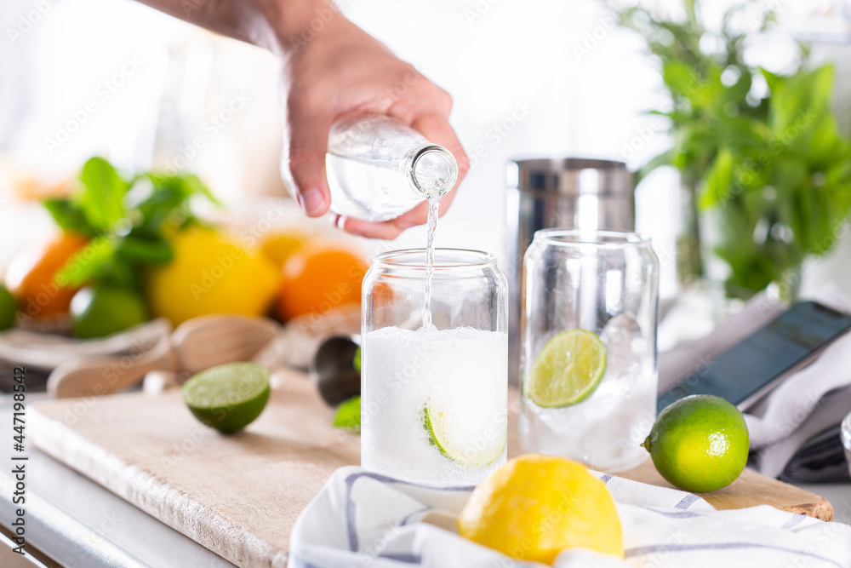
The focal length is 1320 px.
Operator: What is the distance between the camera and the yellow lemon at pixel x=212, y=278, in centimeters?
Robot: Its depth is about 94.8 cm.
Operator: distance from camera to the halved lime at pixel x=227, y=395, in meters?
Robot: It's about 0.760 m away.
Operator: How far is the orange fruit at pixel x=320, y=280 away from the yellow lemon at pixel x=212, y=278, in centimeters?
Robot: It comes to 7.8 cm.
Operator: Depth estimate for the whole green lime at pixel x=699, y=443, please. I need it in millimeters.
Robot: Depth: 657 mm.
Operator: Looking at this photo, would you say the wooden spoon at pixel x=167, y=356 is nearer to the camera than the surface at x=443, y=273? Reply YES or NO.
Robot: NO
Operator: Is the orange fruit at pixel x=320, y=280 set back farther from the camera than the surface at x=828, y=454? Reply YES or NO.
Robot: YES
